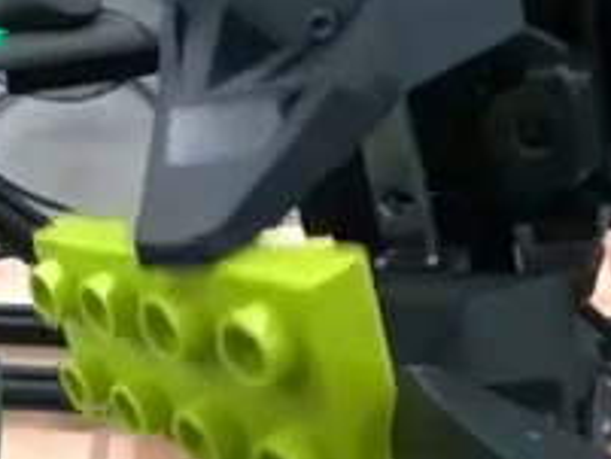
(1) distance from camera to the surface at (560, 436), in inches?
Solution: 3.6 inches
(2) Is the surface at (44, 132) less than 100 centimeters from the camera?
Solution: nope
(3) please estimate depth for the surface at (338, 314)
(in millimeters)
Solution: 119 millimeters
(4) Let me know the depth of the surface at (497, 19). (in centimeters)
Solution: 16.4 centimeters
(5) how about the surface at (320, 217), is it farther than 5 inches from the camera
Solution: yep
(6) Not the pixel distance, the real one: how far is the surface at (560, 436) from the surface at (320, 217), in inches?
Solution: 5.0 inches
